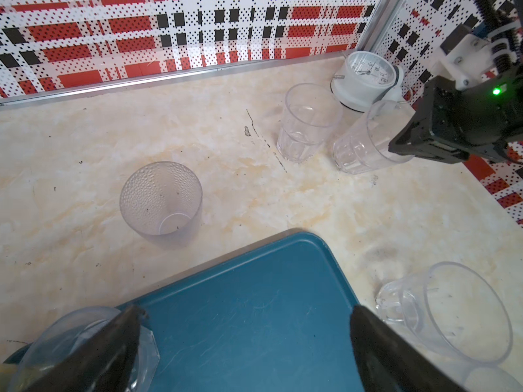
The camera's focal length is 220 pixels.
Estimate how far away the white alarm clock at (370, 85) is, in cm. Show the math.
Real size ~ 12.1 cm
Opposite edges: (340, 67), (396, 100)
Size in the image = sqrt((396 - 340)**2 + (100 - 67)**2) = 65 px
Distance from the camera = focal length * real size / size in the image = 220 * 12.1 / 65 = 41.0 cm
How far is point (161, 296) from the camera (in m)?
0.261
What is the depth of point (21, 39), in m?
0.347
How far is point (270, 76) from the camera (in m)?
0.473
